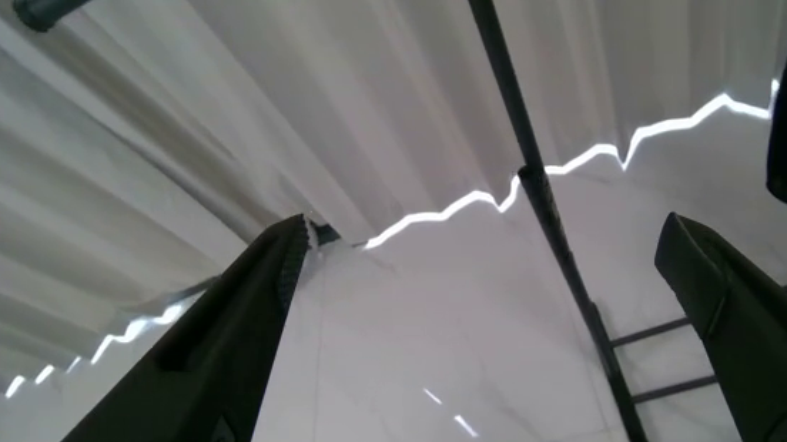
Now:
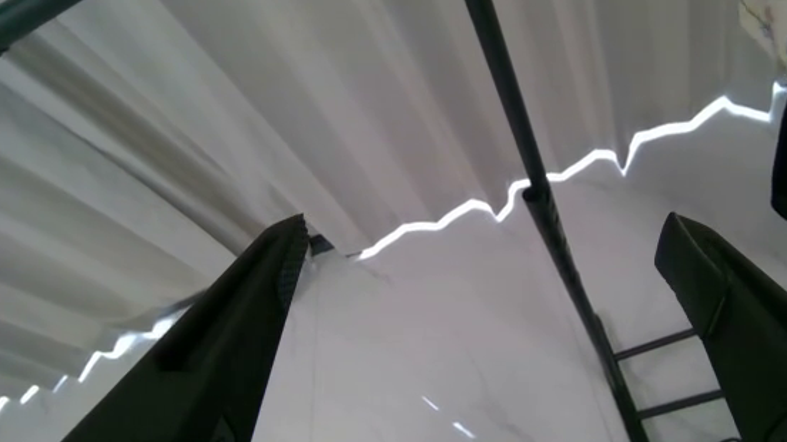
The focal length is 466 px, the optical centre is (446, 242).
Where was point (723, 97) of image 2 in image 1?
[723, 94]
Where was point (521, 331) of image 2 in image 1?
[520, 318]
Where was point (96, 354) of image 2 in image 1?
[108, 337]
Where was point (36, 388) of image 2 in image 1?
[51, 368]
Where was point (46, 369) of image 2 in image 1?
[60, 351]
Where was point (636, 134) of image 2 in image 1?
[637, 130]
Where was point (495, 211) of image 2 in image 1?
[498, 202]
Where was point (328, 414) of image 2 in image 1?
[332, 396]
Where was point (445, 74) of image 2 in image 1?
[451, 67]
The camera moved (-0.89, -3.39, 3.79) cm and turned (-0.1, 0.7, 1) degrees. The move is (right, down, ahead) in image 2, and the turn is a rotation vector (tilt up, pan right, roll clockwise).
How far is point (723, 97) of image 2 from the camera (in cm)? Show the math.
Same point in image 1: (723, 94)
Lens distortion: small
Without the rotation = (723, 94) rotated by (0.1, -0.7, -1) degrees = (713, 89)
Disparity in x = 713 − 723 = -10 px
Pixels from centre = 713 − 446 = 267 px
Depth = (focal length × move right − pixels from centre × move ahead) ÷ disparity = (466 × (-0.89) − 267 × 3.79) ÷ (-10) = (-414.74 − 1011.93) ÷ (-10) = -1426.67 ÷ (-10) = 142.7 cm
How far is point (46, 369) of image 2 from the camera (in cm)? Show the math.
Same point in image 1: (60, 351)
Lens distortion: small
Without the rotation = (60, 351) rotated by (0.1, -0.7, -1) degrees = (52, 358)
Disparity in y = 358 − 369 = -11 px
Pixels from centre = 358 − 242 = 116 px
Depth = (focal length × move down − pixels from centre × move ahead) ÷ disparity = (466 × (-3.39) − 116 × 3.79) ÷ (-11) = (-1579.74 − 439.64) ÷ (-11) = -2019.38 ÷ (-11) = 183.6 cm
